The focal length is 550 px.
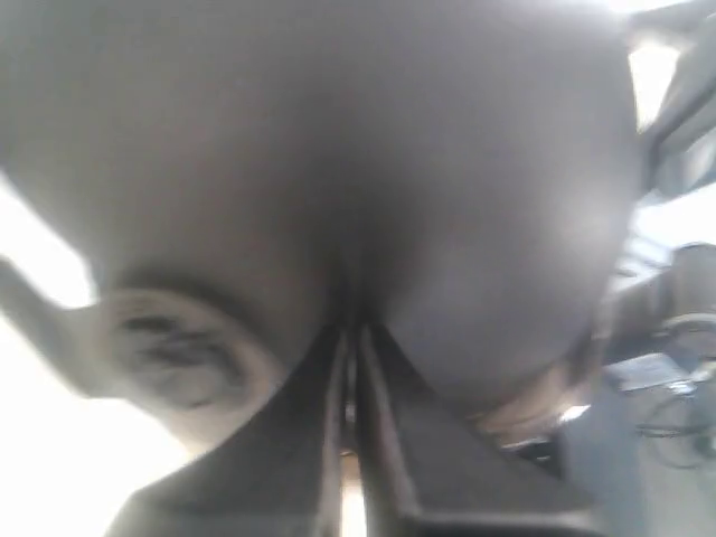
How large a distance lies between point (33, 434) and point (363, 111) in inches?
15.56

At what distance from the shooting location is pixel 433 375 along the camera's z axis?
14.3 centimetres

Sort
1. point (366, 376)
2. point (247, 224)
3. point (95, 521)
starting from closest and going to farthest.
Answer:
point (366, 376) < point (247, 224) < point (95, 521)

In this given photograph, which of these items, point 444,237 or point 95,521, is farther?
point 95,521

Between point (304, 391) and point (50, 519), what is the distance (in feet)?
1.262

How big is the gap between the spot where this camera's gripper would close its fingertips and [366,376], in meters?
0.023

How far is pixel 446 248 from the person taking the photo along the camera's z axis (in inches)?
4.89

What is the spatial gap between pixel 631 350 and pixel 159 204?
1.618 feet

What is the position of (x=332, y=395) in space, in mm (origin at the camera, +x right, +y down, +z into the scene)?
(-4, 24, 86)

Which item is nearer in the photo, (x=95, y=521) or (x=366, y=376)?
(x=366, y=376)

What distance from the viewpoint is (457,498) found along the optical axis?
0.056 meters

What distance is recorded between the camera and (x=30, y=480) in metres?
0.378

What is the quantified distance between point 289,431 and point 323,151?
59 millimetres

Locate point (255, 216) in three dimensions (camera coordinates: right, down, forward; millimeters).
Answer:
(-22, -6, 119)

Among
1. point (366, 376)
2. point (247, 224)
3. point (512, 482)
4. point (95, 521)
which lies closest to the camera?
point (512, 482)

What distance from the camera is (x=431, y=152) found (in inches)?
4.50

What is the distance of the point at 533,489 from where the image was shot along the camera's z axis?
59 mm

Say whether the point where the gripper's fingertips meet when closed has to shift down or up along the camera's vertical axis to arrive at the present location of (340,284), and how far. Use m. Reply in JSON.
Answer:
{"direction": "up", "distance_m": 0.022}

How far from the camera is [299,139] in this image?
112 mm

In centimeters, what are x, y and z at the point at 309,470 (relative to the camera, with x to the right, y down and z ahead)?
(-0.5, 2.5, 6.2)

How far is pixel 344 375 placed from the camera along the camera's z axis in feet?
0.319

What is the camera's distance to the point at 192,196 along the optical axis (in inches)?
4.62

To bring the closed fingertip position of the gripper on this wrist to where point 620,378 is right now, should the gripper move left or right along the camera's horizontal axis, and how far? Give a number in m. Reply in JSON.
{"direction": "right", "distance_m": 0.254}

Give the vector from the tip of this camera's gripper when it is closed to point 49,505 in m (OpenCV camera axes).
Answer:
(-0.209, 0.145, 0.257)

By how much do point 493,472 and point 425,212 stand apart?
0.065 m
